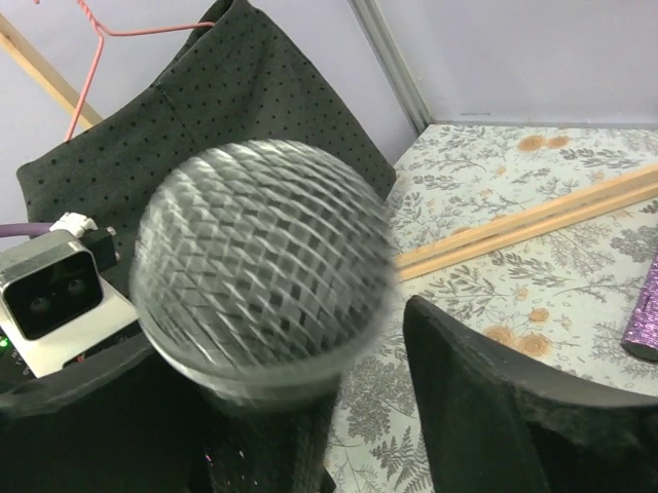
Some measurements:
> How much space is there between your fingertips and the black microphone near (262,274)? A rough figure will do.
8 cm.
